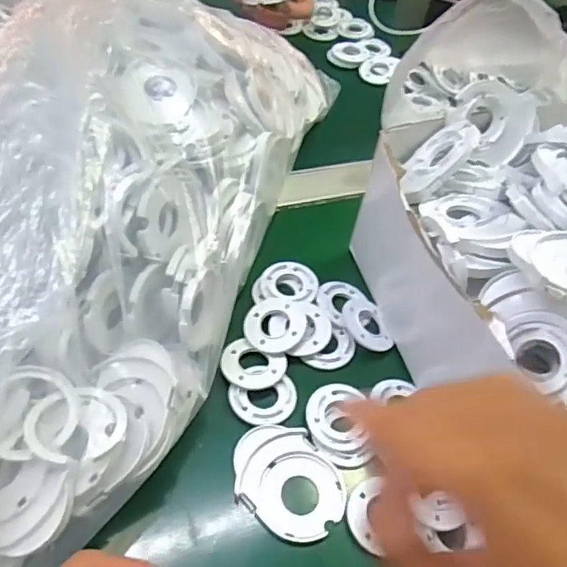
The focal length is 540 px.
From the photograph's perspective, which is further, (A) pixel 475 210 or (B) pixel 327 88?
(B) pixel 327 88

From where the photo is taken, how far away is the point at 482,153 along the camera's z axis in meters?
0.380

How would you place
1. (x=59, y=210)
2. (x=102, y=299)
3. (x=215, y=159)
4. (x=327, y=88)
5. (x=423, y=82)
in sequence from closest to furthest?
1. (x=59, y=210)
2. (x=102, y=299)
3. (x=215, y=159)
4. (x=327, y=88)
5. (x=423, y=82)

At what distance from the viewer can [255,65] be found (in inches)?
17.37

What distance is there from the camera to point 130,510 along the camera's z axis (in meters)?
0.330

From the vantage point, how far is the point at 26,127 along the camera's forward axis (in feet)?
0.981

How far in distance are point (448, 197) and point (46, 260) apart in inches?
9.38

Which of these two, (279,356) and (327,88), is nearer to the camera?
(279,356)

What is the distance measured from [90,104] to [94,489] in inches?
8.26

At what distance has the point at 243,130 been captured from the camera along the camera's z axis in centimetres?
40.7

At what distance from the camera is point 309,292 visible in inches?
16.06

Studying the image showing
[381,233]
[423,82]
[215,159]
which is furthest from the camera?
[423,82]

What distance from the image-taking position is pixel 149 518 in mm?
336

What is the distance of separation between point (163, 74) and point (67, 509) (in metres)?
0.280

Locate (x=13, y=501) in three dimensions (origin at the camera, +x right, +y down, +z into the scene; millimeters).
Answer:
(-134, 108, 267)

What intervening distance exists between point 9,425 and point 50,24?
0.250 meters

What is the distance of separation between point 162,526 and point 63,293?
0.168 meters

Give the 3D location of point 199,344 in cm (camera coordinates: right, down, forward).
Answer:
(-5.4, 4.0, 35.0)

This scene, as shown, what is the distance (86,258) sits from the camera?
0.292 meters

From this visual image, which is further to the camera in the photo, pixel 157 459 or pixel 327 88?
pixel 327 88

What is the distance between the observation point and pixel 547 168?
32.2 centimetres

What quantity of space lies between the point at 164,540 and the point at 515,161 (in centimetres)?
34.4

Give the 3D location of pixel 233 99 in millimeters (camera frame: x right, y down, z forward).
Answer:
(-37, -138, 405)
